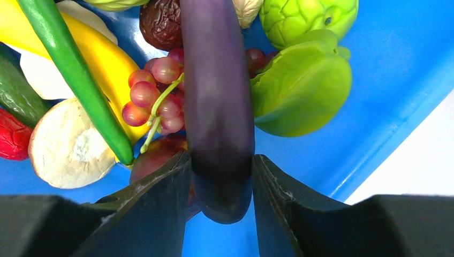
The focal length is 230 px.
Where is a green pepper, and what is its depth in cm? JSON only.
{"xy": [106, 123], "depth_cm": 16.5}
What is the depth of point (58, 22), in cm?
12.5
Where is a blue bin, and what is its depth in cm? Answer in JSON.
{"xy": [399, 38], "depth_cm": 12.7}
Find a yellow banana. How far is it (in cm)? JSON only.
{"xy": [112, 65], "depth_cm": 15.9}
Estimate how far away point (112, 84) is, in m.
0.16
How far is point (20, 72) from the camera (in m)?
0.18
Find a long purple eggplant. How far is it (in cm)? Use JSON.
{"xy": [218, 101], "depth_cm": 13.6}
